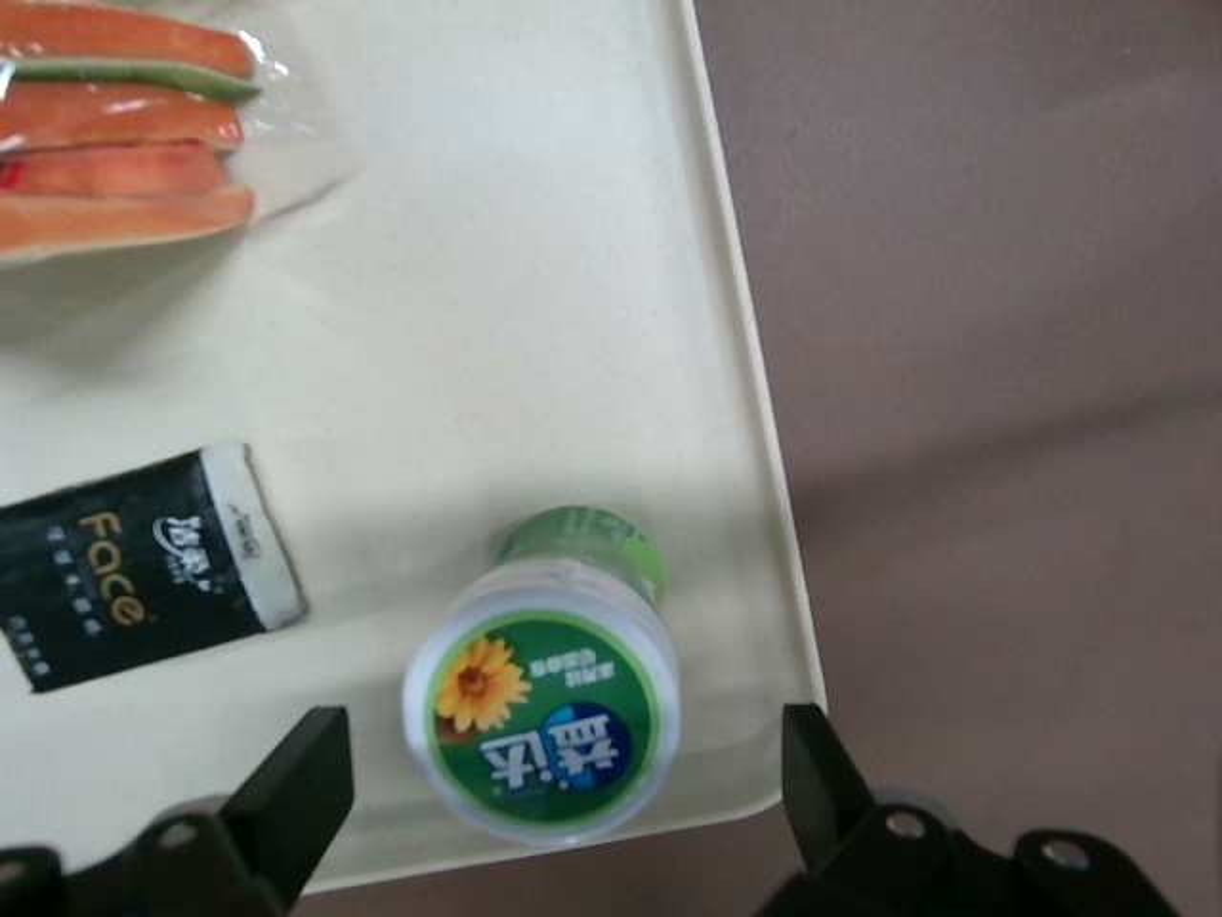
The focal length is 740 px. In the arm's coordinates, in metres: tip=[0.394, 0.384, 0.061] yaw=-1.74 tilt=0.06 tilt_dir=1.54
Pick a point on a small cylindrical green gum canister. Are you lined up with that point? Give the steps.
Small cylindrical green gum canister: pixel (541, 696)
Spot straight below the gripper: (573, 712)
Gap right in the image: about -0.004 m
Gap up in the image: about 0.011 m
Image right, in the arm's axes = (cos(yaw), sin(yaw)) = (cos(-1.74), sin(-1.74)) = (-0.168, -0.986)
Image up, in the arm's axes = (-sin(yaw), cos(yaw)) = (0.986, -0.168)
Move = gap right * image right + gap up * image up = -0.004 * (-0.168, -0.986) + 0.011 * (0.986, -0.168) = (0.012, 0.002) m
New position = tip + move = (0.394, 0.384) + (0.012, 0.002) = (0.406, 0.386) m
Distance to move = sqrt(0.012^2 + 0.002^2) = 0.012 m
Lined up (within 0.02 m)? 0.012 < 0.02, so yes
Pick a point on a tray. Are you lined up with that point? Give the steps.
Tray: pixel (503, 329)
Spot straight below the gripper: (573, 712)
Gap right in the image: about -0.026 m
Gap up in the image: about 0.083 m
Image right, in the arm's axes = (cos(yaw), sin(yaw)) = (cos(-1.74), sin(-1.74)) = (-0.168, -0.986)
Image up, in the arm's axes = (-sin(yaw), cos(yaw)) = (0.986, -0.168)
Move = gap right * image right + gap up * image up = -0.026 * (-0.168, -0.986) + 0.083 * (0.986, -0.168) = (0.086, 0.012) m
New position = tip + move = (0.394, 0.384) + (0.086, 0.012) = (0.480, 0.396) m
Distance to move = sqrt(0.086^2 + 0.012^2) = 0.087 m
Lined up (within 0.02 m)? 0.087 >= 0.02, so no
